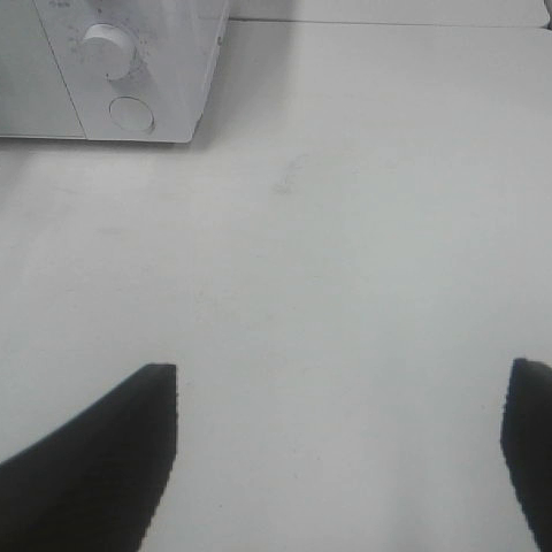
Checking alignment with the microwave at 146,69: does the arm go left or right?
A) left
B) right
A
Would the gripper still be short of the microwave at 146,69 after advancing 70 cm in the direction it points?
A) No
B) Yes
A
